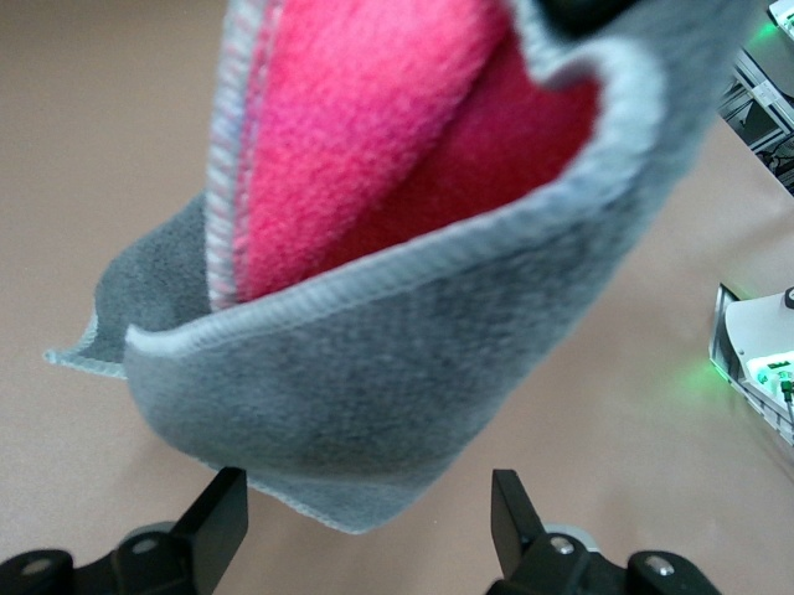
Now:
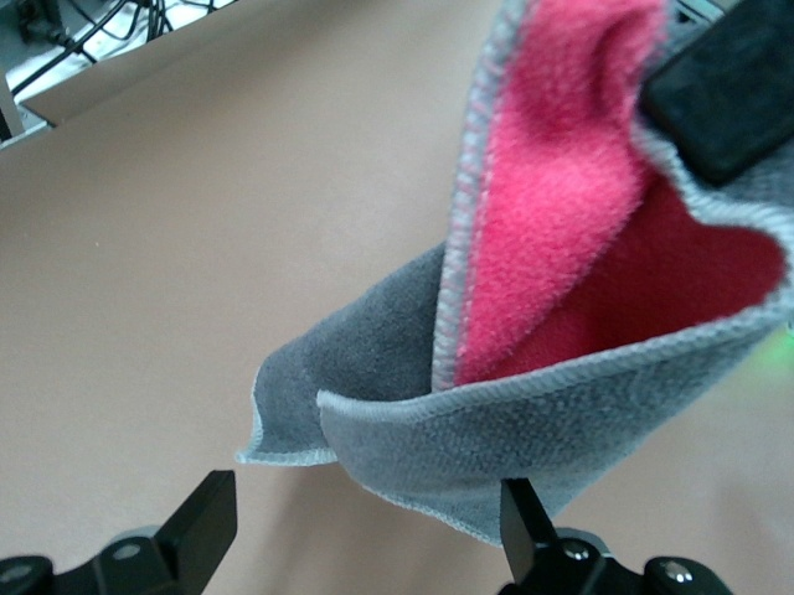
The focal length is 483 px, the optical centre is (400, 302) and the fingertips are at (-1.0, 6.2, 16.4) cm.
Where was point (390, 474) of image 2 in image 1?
[174, 429]
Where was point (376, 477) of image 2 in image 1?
[166, 434]
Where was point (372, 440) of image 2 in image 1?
[150, 381]
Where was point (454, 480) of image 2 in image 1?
[245, 447]
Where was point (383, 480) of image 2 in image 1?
[174, 438]
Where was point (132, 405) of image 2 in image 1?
out of view
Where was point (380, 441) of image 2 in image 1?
[155, 383]
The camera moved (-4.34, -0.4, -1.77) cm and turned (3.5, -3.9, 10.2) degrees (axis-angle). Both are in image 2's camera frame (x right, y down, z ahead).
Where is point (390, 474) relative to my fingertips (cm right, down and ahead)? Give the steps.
Same point in image 1: (174, 429)
Lens distortion: small
Without the rotation = (174, 429) rotated by (-3.5, 3.9, -10.2) degrees = (237, 492)
Disparity in x = 237 - 390 = -153 px
Pixels from centre = 237 - 400 = -163 px
Depth = (focal length * move right - pixels from centre * move ahead) / disparity = (483 * (-4.34) - (-163) * (-1.77)) / (-153) = (-2096.22 - 288.51) / (-153) = -2384.73 / (-153) = 15.6 cm
Right of the camera = (x - centre x) * depth / focal length = (390 - 400) * 15.6 / 483 = -0.3 cm
Down from the camera = (y - centre y) * depth / focal length = (474 - 302) * 15.6 / 483 = 5.6 cm
From the fingertips = (right, down, depth) - fingertips = (-0.3, 5.6, 15.6) - (-1.0, 6.2, 16.4) = (0.7, -0.6, -0.8) cm
Would the fingertips close on that exact spot? yes
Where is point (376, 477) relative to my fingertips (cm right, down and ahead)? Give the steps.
Same point in image 1: (166, 434)
Lens distortion: small
Without the rotation = (166, 434) rotated by (-3.5, 3.9, -10.2) degrees = (230, 498)
Disparity in x = 230 - 376 = -146 px
Pixels from centre = 230 - 400 = -170 px
Depth = (focal length * move right - pixels from centre * move ahead) / disparity = (483 * (-4.34) - (-170) * (-1.77)) / (-146) = (-2096.22 - 300.9) / (-146) = -2397.12 / (-146) = 16.4 cm
Right of the camera = (x - centre x) * depth / focal length = (376 - 400) * 16.4 / 483 = -0.8 cm
Down from the camera = (y - centre y) * depth / focal length = (477 - 302) * 16.4 / 483 = 5.9 cm
From the fingertips = (right, down, depth) - fingertips = (-0.8, 5.9, 16.4) - (-1.0, 6.2, 16.4) = (0.2, -0.3, 0.0) cm
Would the fingertips close on that exact spot? yes
